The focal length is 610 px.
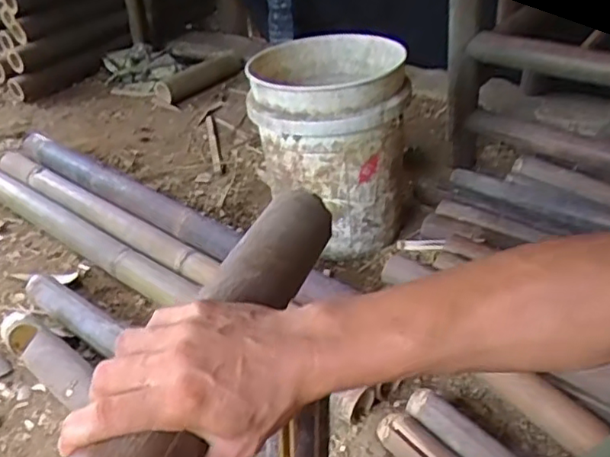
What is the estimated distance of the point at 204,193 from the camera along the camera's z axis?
143.9cm

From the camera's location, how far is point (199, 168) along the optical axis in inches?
60.13

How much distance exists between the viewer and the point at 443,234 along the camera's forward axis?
120.3cm

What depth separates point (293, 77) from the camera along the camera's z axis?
1196 millimetres

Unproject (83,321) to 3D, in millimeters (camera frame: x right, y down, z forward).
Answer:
(-370, 155, 1021)

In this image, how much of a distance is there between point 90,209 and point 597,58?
1.077m

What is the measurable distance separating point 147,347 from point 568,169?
1.211 meters

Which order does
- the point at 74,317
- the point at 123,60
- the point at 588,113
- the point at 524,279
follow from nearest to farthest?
the point at 524,279, the point at 74,317, the point at 588,113, the point at 123,60

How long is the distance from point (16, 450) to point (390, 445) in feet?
1.731

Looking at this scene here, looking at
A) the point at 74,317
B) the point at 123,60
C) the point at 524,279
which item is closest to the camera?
the point at 524,279

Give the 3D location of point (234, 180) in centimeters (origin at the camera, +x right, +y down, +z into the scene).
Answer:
(-17.1, -11.7, 148.2)

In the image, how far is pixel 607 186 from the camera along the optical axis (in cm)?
125.4

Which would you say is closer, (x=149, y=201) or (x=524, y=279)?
(x=524, y=279)

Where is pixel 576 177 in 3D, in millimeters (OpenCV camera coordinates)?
(575, -107, 1294)

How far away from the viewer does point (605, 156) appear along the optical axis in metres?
1.246

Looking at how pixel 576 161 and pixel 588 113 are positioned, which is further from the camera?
pixel 588 113

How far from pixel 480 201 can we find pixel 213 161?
0.676 meters

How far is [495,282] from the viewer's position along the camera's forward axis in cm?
34.8

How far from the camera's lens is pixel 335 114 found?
39.74 inches

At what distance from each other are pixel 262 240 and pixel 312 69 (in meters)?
0.790

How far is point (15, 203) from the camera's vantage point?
137.6 centimetres

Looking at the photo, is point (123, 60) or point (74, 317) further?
point (123, 60)

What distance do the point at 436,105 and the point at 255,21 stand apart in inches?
25.42
